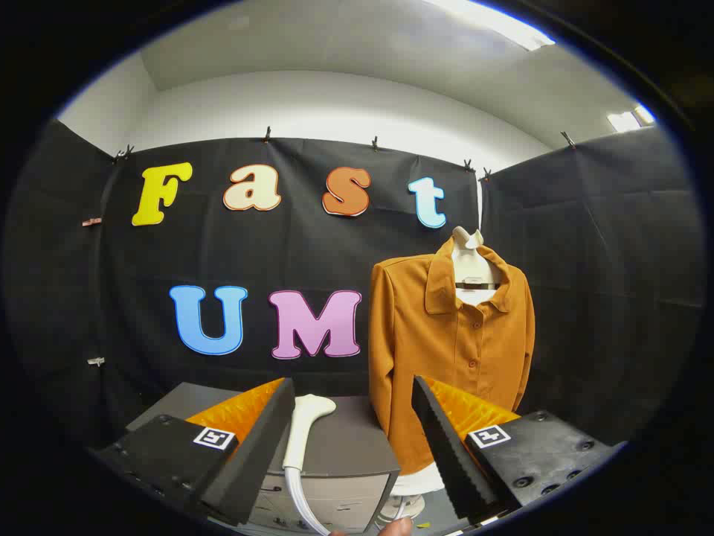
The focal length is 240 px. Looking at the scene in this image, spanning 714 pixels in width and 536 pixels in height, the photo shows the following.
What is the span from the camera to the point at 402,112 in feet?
3.80

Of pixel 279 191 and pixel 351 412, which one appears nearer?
pixel 351 412

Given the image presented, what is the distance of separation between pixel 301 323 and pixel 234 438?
33.39 inches

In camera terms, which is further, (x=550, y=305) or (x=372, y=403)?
(x=550, y=305)

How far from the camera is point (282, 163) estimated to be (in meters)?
0.91

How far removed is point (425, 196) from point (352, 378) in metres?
1.01

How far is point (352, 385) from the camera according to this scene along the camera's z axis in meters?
0.91

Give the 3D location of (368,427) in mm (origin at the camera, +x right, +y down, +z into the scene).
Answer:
(25, 377, 400)

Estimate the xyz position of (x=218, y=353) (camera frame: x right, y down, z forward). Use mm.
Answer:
(-531, 367, 768)

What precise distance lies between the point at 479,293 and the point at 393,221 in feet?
2.21

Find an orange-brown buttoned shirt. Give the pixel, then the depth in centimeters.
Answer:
[450,339], 42.3 centimeters

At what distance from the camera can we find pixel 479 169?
4.139 feet

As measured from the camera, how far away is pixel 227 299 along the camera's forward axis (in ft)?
2.63

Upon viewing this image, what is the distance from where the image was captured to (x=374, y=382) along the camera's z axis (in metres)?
0.39

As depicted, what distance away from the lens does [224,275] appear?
0.81 meters

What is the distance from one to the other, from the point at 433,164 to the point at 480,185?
1.177 ft

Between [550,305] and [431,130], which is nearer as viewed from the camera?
[550,305]

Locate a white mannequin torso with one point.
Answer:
[468,260]

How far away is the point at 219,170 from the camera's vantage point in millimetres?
819
